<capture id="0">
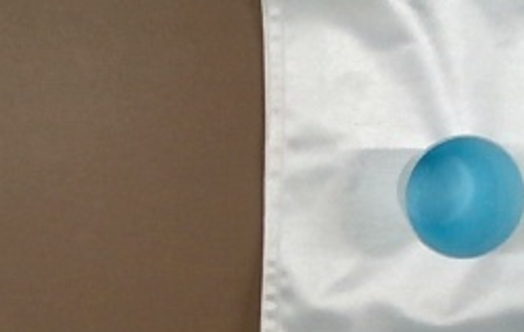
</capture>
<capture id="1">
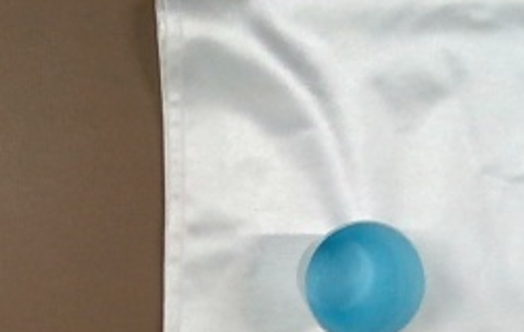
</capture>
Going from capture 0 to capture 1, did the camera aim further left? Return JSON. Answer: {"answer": "no"}
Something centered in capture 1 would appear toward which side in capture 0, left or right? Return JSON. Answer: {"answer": "right"}
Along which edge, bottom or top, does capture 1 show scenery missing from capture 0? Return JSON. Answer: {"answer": "top"}
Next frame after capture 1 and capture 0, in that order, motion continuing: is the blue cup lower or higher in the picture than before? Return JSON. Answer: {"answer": "higher"}
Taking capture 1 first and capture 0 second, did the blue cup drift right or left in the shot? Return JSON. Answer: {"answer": "right"}
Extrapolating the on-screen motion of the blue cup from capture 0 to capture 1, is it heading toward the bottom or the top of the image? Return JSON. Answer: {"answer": "the bottom"}
